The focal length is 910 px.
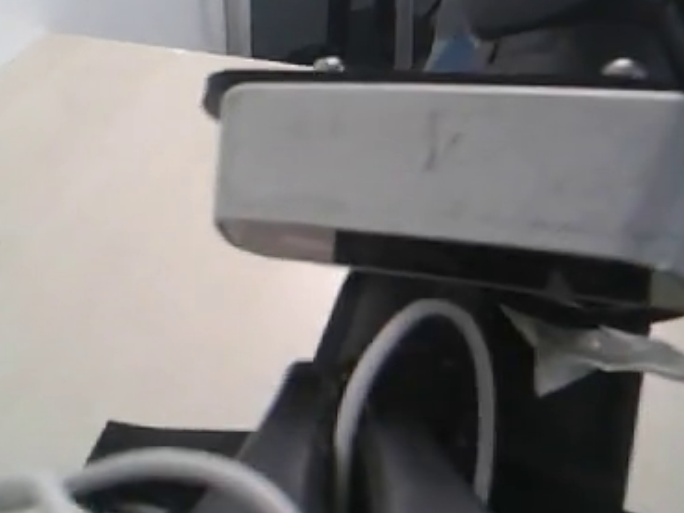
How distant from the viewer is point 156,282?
640 millimetres

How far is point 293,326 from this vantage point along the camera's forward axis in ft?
2.00

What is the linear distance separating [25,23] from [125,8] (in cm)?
23.6

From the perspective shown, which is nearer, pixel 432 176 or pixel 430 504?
pixel 430 504

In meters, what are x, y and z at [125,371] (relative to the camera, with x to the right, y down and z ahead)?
(-0.134, 0.071, 0.573)

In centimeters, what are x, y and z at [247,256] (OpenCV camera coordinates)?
(-6.9, 0.0, 66.4)

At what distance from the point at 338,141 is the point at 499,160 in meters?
0.02

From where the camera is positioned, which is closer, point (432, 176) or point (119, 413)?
point (432, 176)

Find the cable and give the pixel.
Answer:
[429,310]

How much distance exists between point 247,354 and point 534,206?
0.48 meters

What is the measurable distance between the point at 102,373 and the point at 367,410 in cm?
49.6

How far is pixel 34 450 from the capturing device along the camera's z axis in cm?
52.4

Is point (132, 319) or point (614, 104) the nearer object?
point (614, 104)

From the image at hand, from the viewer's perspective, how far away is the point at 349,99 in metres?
0.13

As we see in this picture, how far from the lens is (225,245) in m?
0.67

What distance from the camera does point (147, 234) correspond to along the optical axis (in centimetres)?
68.3

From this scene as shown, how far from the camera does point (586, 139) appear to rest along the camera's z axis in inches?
4.40

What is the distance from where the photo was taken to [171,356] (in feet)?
1.92
